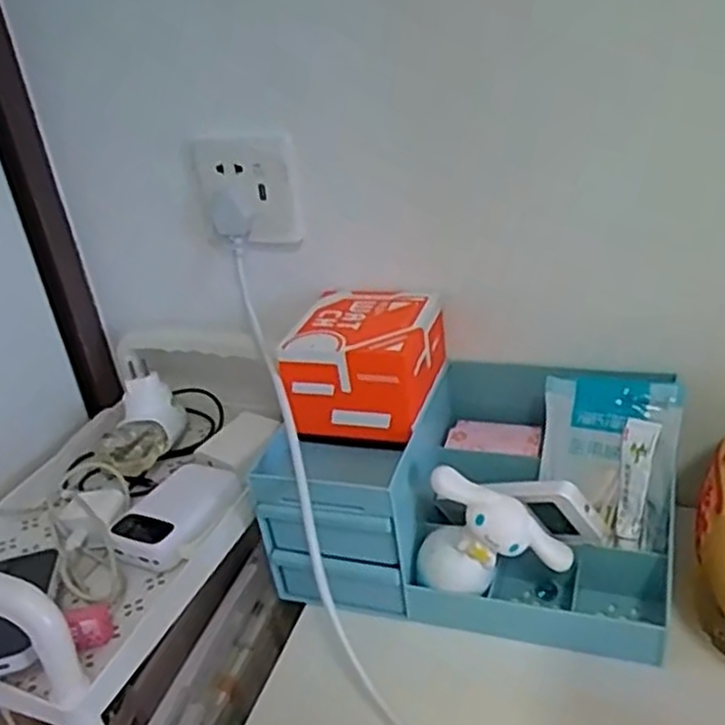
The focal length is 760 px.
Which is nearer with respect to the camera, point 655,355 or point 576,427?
point 576,427

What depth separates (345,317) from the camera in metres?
0.59

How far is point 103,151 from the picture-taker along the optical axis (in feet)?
2.40

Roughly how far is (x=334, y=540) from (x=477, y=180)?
0.32m

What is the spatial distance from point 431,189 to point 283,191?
0.404 feet

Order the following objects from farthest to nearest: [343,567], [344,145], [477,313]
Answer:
[477,313]
[344,145]
[343,567]

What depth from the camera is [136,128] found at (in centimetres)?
78.2

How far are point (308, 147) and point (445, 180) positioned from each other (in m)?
0.12

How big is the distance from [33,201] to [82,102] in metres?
0.12

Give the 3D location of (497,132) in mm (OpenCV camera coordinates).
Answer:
(113, -192, 634)

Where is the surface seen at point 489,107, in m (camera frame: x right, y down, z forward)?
(0.104, -0.209, 0.625)

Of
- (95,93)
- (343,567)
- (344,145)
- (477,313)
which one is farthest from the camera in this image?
(95,93)

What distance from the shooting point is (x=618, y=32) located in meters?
0.63

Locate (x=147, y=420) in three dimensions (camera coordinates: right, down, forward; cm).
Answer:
(-18.9, 5.1, 66.8)

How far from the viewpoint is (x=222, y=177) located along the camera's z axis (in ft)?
1.99

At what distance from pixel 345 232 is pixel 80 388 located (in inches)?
11.87

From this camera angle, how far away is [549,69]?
24.80 inches

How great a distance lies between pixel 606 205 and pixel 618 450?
0.23 metres

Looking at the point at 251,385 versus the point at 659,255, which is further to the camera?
the point at 251,385

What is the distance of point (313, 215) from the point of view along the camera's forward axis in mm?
609

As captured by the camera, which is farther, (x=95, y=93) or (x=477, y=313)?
(x=95, y=93)

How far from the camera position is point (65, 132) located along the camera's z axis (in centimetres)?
67.7

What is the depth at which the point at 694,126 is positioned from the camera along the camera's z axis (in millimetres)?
658
